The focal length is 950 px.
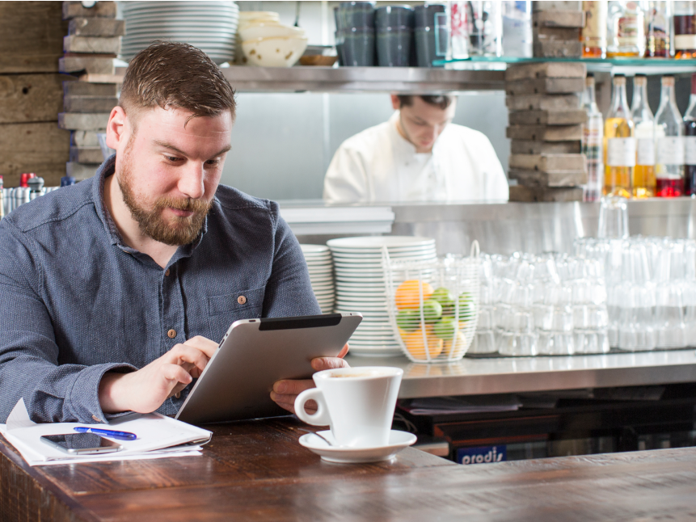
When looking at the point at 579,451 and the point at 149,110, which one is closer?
the point at 149,110

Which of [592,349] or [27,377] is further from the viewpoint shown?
[592,349]

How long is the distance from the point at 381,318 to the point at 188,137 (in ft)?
3.69

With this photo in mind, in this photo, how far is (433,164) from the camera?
3.41 metres

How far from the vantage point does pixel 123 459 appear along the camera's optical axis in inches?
44.0

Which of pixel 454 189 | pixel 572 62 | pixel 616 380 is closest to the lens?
pixel 616 380

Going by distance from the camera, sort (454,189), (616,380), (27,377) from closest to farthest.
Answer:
1. (27,377)
2. (616,380)
3. (454,189)

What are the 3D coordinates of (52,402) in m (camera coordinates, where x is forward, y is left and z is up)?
(1.35, 0.42, -0.20)

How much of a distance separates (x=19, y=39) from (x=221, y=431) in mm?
1714

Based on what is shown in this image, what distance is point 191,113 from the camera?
1.44 meters

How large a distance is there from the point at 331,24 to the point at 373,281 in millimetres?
1138

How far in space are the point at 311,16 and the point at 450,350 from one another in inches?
53.2

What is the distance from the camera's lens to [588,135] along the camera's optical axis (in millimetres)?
2810

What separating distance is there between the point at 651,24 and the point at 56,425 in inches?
87.4

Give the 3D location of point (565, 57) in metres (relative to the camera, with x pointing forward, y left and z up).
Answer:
(2.72, -0.62, 0.58)

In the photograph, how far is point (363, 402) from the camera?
3.63ft

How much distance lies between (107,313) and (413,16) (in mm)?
1522

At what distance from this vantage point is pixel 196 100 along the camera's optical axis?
1444 millimetres

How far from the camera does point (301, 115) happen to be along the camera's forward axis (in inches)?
135

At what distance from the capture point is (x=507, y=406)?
2.39m

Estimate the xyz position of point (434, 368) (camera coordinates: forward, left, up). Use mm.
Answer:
(2318, -211, -264)

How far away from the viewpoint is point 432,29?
2.68 meters

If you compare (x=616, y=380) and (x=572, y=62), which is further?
(x=572, y=62)
